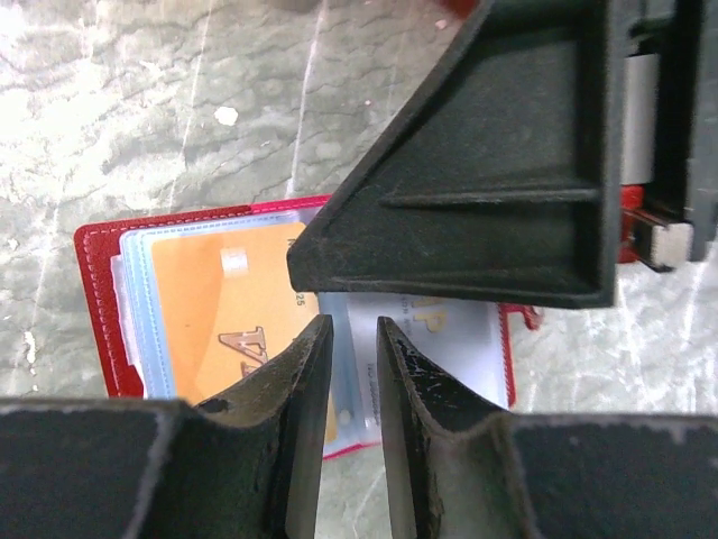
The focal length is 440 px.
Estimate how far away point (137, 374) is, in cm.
14.9
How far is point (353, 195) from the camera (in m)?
0.111
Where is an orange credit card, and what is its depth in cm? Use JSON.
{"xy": [232, 311], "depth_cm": 15.5}
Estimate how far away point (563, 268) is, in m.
0.101
